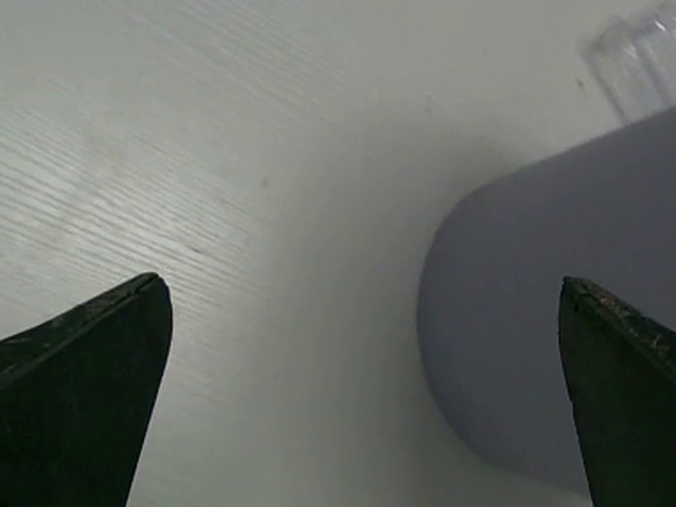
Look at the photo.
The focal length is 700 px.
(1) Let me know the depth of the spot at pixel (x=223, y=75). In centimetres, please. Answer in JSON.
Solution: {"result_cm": 37.1}
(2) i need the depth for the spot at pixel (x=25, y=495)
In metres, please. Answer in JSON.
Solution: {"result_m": 0.097}
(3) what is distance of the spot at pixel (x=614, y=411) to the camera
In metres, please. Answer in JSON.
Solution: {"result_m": 0.110}
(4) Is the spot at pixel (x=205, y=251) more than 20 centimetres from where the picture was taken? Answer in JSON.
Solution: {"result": true}
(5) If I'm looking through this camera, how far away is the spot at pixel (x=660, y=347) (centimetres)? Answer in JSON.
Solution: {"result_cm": 9.8}
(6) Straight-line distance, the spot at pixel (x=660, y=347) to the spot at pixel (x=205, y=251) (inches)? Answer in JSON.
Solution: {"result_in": 11.1}
